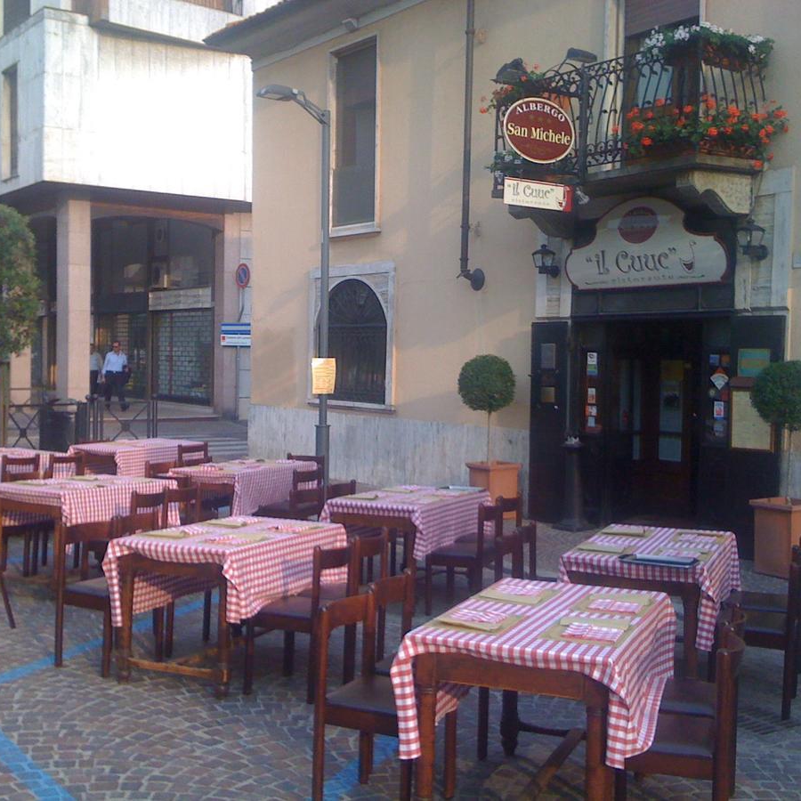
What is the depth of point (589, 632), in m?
4.105
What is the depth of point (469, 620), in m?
4.297
